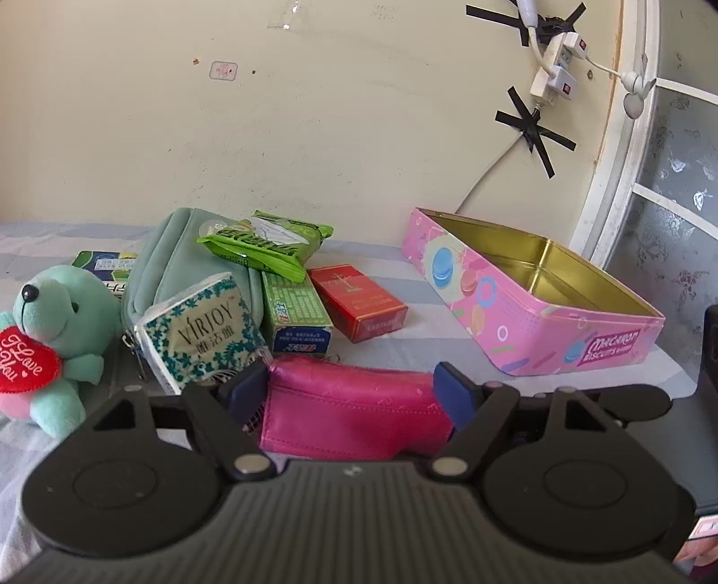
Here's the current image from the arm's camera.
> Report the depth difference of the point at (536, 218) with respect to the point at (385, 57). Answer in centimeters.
around 21.9 cm
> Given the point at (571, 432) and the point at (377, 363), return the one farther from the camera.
the point at (377, 363)
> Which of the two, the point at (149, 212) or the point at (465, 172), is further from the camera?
the point at (465, 172)
